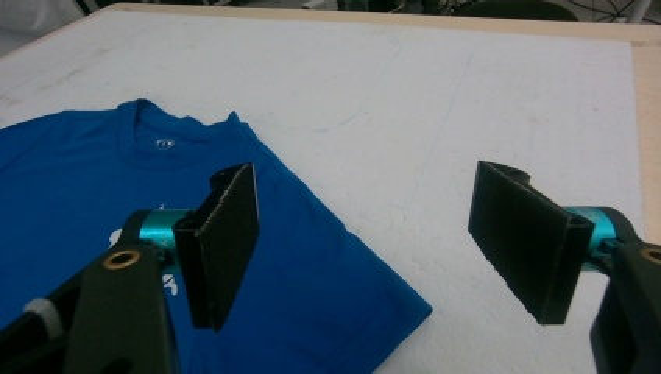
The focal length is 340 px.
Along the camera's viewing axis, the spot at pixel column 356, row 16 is 0.43 m out.
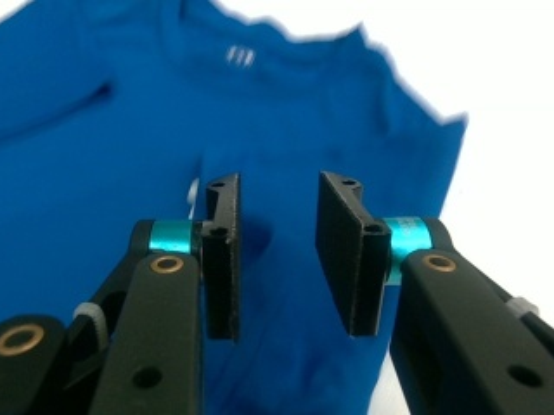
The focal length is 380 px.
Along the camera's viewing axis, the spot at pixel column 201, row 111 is 0.20 m out.
